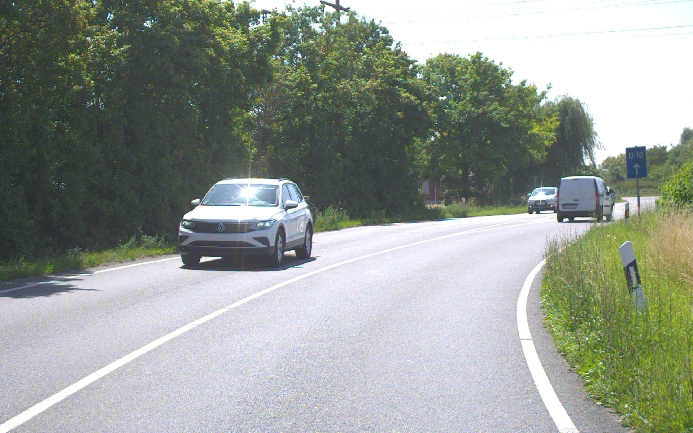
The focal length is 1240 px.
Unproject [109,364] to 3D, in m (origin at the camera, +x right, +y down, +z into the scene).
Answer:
(-2.03, 1.31, 10.69)

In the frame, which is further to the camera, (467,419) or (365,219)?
(365,219)

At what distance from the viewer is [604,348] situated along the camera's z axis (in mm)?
10606

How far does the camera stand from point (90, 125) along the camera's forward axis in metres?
27.2

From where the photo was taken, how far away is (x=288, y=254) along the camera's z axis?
899 inches

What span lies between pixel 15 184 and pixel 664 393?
1799 centimetres

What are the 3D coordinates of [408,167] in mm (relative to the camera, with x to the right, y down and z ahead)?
(3034, -2085, 58130)

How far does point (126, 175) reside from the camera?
3015 centimetres

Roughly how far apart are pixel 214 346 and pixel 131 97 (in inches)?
754

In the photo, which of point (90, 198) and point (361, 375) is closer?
point (361, 375)

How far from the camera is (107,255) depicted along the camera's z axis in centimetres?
2311

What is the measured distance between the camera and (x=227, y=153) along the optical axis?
3605 centimetres

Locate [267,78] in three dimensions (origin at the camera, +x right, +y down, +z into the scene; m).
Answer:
(-2.17, -3.78, 35.21)

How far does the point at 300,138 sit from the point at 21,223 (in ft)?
72.0

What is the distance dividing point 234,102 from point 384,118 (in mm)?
17927

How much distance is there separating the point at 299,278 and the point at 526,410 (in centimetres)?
1176

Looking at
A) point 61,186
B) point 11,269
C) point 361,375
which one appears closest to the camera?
point 361,375

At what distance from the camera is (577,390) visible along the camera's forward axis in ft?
31.4

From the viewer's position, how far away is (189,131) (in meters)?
33.3

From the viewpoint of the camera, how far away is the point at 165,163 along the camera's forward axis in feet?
103

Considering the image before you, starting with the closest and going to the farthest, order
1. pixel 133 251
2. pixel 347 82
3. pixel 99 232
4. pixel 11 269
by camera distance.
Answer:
pixel 11 269, pixel 133 251, pixel 99 232, pixel 347 82

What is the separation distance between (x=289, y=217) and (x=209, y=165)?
1198 cm
